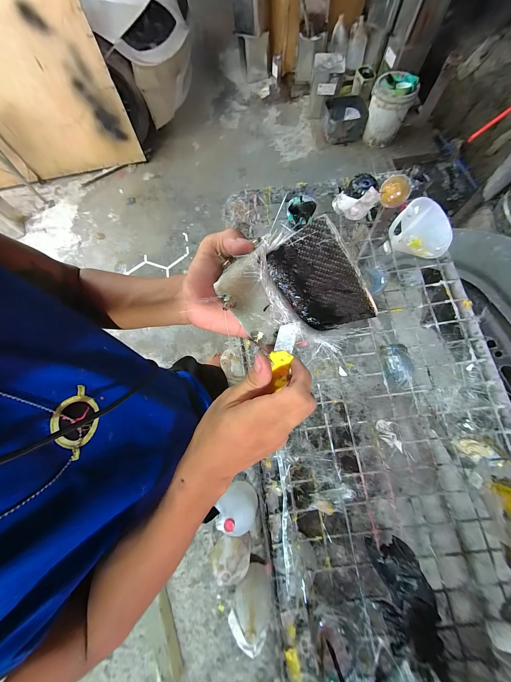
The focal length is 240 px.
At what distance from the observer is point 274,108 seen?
6.508 ft

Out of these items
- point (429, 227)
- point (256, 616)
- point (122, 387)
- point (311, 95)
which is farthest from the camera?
point (311, 95)

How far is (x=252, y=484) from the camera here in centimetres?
115.4

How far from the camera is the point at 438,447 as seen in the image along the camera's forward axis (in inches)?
21.82

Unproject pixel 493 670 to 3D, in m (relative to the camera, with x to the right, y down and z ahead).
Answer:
(0.426, 0.590, 0.426)

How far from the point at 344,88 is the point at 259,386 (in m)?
2.845

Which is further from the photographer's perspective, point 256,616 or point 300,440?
point 256,616

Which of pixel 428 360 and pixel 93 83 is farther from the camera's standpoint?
pixel 93 83

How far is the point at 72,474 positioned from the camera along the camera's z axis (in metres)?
0.213

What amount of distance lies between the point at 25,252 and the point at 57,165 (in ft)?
7.451

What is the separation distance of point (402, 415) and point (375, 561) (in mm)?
311

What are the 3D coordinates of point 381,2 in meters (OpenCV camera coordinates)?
(0.874, -2.342, 1.646)

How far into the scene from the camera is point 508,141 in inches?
59.62

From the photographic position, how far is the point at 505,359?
3.385 feet

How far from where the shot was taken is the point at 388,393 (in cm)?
60.2

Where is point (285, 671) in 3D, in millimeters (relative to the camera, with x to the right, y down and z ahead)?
(57, 628, 452)

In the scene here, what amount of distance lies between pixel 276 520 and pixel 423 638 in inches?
12.55

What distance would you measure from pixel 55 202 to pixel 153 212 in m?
0.697

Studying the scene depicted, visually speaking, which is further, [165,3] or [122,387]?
[165,3]

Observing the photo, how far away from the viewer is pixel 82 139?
166.5cm

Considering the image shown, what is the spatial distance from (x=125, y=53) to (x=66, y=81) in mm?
399

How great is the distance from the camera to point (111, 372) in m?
0.274

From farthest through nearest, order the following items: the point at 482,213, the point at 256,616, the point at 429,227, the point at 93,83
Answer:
the point at 93,83, the point at 482,213, the point at 256,616, the point at 429,227
